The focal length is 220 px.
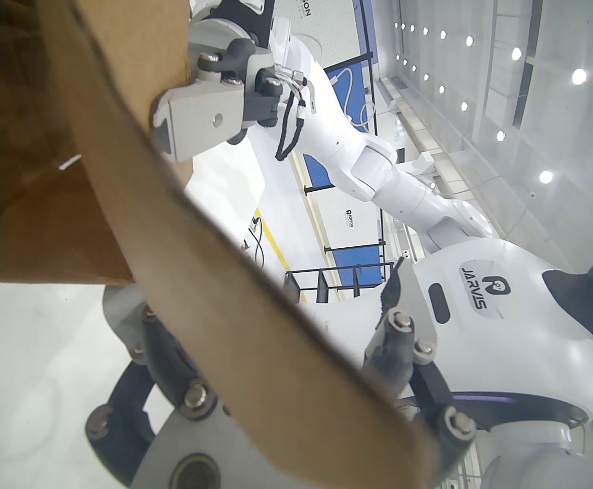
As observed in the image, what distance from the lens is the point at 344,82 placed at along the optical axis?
2467 mm

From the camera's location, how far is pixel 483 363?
0.272m

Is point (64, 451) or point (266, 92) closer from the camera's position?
point (266, 92)

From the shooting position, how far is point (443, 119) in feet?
15.271

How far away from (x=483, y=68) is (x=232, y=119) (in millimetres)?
5607

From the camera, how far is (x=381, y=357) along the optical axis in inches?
2.90

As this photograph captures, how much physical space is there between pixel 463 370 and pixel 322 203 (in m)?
3.572

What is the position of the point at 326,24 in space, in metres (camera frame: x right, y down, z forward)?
(0.443, -2.284, 2.122)

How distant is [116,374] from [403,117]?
22.109 ft

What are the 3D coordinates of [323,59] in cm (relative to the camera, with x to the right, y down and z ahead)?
(44.1, -207.5, 234.6)

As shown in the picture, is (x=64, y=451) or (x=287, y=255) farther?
(x=287, y=255)

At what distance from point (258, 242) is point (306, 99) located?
5.743 feet

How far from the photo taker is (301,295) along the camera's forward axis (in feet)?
9.203

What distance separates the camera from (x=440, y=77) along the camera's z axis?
4430 millimetres

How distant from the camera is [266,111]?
114 millimetres

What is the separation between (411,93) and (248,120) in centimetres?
724.6

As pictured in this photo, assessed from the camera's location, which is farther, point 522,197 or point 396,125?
point 396,125

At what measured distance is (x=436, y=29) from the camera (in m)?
4.076

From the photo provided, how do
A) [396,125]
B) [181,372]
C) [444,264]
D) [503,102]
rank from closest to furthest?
[181,372], [444,264], [503,102], [396,125]

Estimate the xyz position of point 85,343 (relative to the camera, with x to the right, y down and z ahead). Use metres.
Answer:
(-0.215, 0.103, 0.227)

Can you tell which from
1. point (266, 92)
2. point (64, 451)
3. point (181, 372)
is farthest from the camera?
point (64, 451)

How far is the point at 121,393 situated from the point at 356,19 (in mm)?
3157

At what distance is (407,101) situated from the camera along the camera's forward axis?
5.355 m
